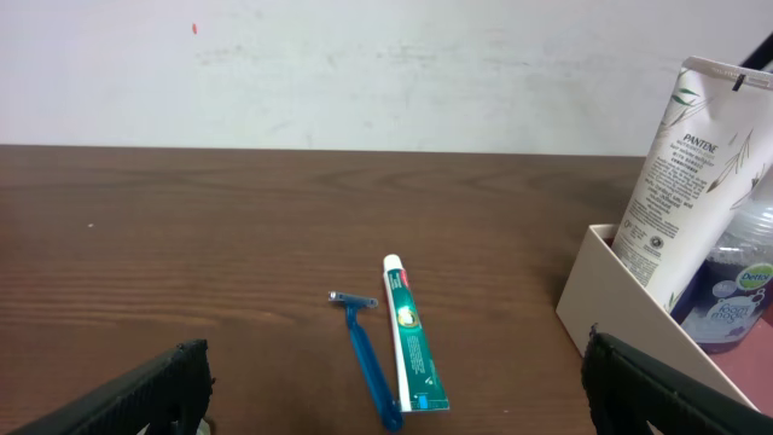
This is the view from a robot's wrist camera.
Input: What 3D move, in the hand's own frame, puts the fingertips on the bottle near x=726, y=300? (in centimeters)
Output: Right: 23.7 centimeters, down: 9.9 centimeters, forward: 14.9 centimeters
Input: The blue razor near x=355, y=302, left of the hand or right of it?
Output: Left
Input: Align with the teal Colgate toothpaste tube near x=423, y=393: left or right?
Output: Right
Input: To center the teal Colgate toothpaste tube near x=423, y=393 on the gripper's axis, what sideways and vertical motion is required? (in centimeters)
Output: Right: 2.3 centimeters, down: 14.7 centimeters
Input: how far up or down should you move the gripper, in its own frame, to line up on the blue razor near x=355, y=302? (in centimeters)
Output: Down: 14.0 centimeters
